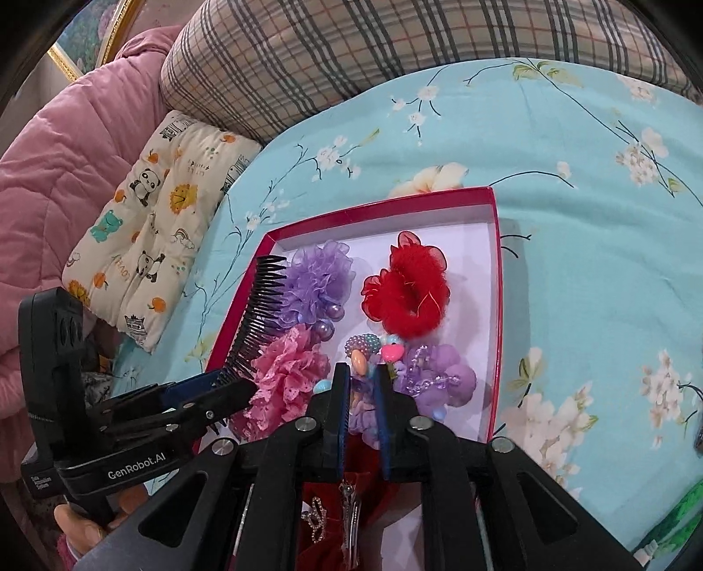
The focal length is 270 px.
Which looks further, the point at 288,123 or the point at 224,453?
the point at 288,123

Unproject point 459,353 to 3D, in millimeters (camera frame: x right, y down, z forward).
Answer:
(56, 28, 138)

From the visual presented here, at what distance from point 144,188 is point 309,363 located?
471mm

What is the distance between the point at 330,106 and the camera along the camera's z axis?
0.339 m

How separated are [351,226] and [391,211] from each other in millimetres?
38

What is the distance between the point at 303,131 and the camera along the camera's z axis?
1.106 feet

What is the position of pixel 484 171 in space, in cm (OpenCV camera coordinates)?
(10.1, -10.3, 17.9)

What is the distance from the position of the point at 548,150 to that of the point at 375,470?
24.9 centimetres

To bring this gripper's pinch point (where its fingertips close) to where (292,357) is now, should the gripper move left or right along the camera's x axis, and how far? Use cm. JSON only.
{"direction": "left", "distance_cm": 3.9}

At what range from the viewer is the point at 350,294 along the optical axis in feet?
0.645

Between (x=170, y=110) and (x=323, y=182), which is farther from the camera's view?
(x=170, y=110)

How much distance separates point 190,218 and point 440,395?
472mm

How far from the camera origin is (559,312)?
11.8 centimetres

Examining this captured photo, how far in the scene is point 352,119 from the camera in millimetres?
282

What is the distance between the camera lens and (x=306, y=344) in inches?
6.48

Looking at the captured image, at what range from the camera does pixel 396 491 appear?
0.344 ft

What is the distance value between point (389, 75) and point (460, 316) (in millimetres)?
333

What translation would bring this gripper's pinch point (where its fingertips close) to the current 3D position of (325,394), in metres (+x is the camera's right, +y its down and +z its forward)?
(-0.013, -0.002, -0.032)

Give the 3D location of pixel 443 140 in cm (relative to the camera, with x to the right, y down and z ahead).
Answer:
(7.9, -14.6, 20.4)

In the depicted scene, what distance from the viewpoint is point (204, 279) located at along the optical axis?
1.095 ft

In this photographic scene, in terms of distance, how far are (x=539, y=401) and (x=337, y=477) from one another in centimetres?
10.4

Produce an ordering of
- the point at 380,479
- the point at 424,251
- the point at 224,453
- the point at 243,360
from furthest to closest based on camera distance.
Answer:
the point at 243,360 → the point at 424,251 → the point at 380,479 → the point at 224,453

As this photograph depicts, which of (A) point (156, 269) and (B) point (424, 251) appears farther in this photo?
(A) point (156, 269)

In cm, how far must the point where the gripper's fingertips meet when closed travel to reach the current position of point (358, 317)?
6.0

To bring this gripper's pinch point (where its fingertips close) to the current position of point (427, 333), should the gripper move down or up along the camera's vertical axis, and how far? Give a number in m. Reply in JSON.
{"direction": "up", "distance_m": 0.021}

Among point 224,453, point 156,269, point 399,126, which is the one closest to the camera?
point 224,453

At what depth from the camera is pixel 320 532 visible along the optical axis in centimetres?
10.3
